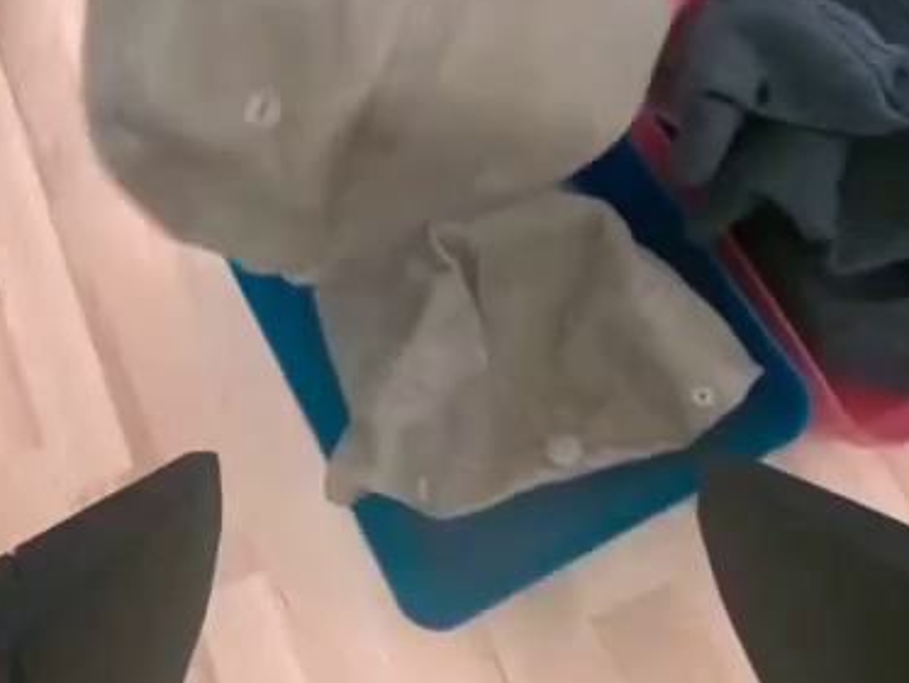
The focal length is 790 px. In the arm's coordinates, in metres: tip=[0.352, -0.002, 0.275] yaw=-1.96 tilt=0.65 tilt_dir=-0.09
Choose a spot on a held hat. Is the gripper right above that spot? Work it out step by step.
Held hat: at (347, 76)
Going straight down, the gripper lands at: (535, 534)
Error right in the picture ≈ -0.032 m
Error up in the picture ≈ 0.098 m
Picture right, in the arm's axes = (cos(yaw), sin(yaw)) = (cos(-1.96), sin(-1.96)) = (-0.379, -0.925)
Picture up, in the arm's axes = (-sin(yaw), cos(yaw)) = (0.925, -0.379)
Move = error right × picture right + error up × picture up = -0.032 × (-0.379, -0.925) + 0.098 × (0.925, -0.379) = (0.103, -0.008) m
Goal = tip + move = (0.352, -0.002) + (0.103, -0.008) = (0.455, -0.010) m
Distance to move = √(0.103² + (-0.008)²) = 0.103 m
Lined up (within 0.02 m)? 0.103 ≥ 0.02, so no
